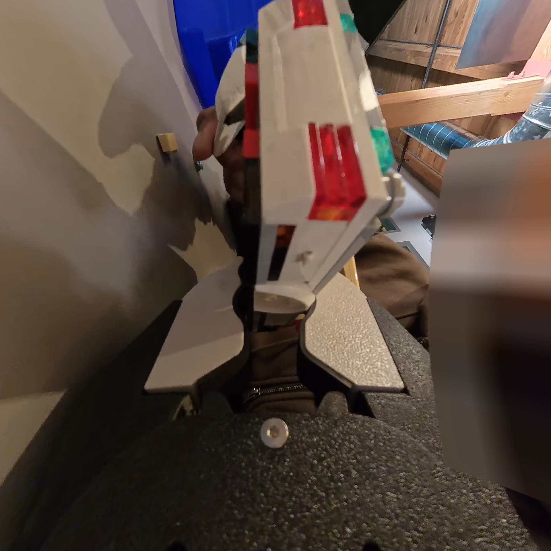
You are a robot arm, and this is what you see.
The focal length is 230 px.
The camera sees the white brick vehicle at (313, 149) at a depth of 4.0cm.
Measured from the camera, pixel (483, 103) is 160.4cm away.
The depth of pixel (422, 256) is 248.5cm.
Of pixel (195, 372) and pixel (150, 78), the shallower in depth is pixel (195, 372).
